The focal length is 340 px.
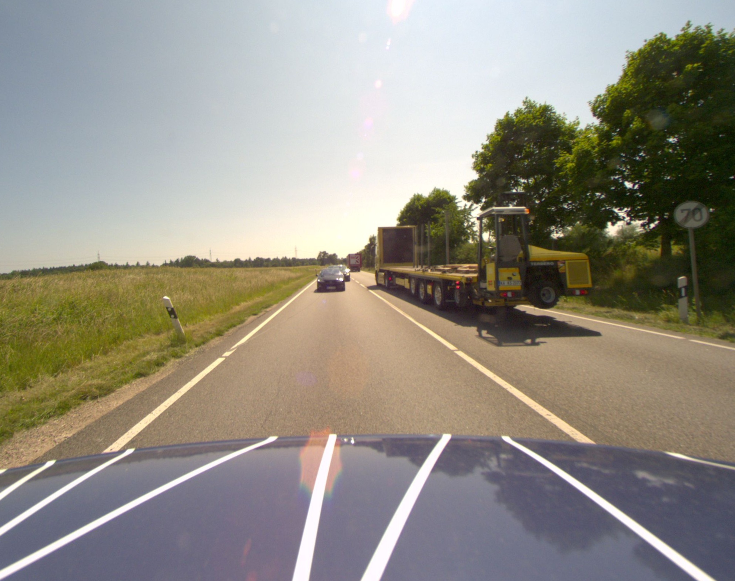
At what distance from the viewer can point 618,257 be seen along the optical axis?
1730 cm

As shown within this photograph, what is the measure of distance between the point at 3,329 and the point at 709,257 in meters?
19.0

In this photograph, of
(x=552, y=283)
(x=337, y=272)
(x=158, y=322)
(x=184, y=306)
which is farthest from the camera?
(x=337, y=272)

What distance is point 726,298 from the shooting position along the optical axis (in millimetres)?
10995

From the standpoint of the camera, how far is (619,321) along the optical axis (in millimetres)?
8993

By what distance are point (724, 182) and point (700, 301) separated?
13.8 ft

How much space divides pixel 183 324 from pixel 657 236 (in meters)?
18.4

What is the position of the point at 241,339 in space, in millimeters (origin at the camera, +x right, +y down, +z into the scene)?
(-2974, 1133, 7694)

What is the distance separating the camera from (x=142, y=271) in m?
26.5

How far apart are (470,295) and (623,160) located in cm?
1126

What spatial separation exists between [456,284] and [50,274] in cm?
3529

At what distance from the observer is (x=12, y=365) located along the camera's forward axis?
5.22 meters

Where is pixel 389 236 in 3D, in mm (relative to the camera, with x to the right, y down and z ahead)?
(1208, -3238, 20220)

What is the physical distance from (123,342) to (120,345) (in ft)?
0.73

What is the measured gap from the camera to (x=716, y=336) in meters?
7.75

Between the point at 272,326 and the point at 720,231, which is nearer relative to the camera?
the point at 272,326

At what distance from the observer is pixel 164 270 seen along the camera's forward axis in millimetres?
28146

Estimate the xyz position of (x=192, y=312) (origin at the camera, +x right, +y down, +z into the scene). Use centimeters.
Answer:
(-557, 69, 1019)

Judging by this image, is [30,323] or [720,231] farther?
[720,231]

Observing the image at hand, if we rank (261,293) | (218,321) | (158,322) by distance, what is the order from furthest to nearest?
(261,293)
(218,321)
(158,322)

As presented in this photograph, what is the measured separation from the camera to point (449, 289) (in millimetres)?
10368

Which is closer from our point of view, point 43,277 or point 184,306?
point 184,306

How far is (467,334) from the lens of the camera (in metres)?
8.09
